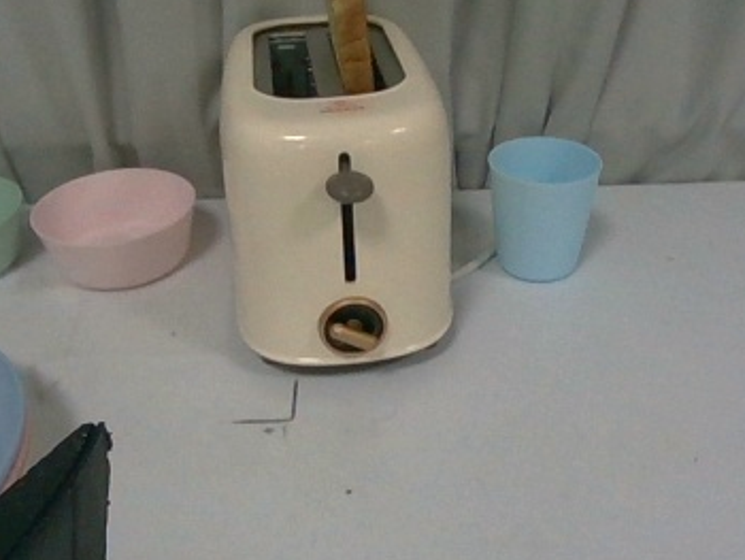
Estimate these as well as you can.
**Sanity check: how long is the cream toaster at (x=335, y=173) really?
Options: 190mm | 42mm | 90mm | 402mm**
190mm

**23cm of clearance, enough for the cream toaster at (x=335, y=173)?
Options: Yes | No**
Yes

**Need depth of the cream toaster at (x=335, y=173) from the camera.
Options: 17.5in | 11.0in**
17.5in

